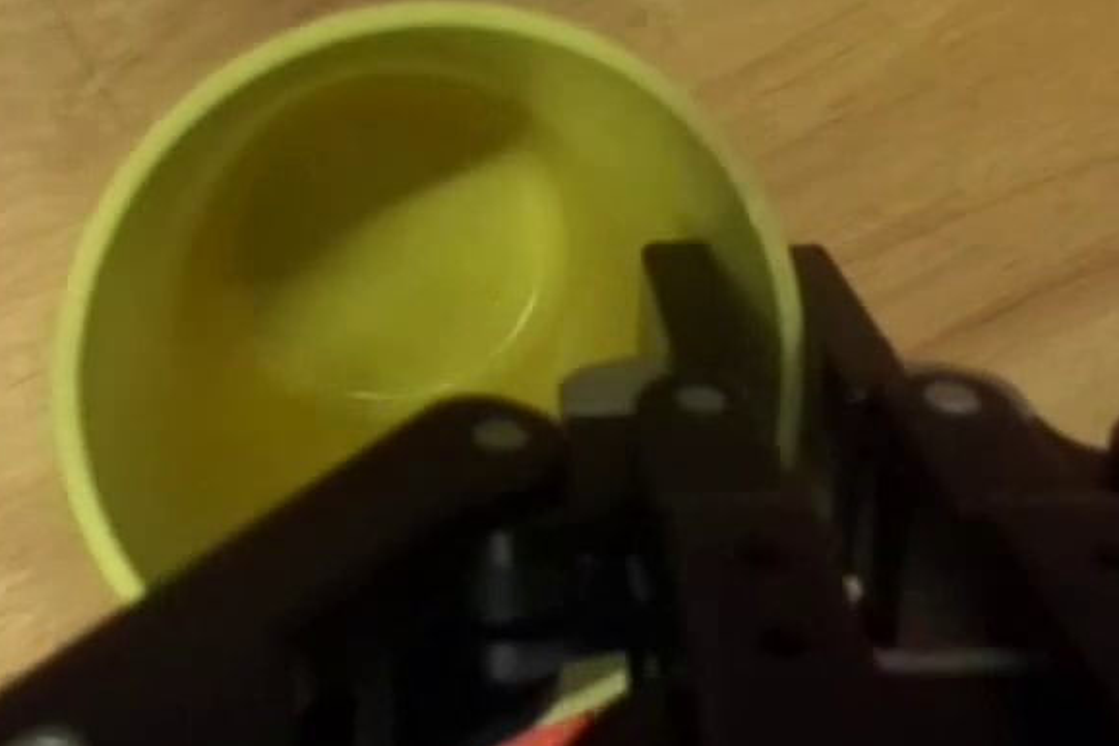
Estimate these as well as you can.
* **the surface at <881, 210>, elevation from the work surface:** 0.0 in
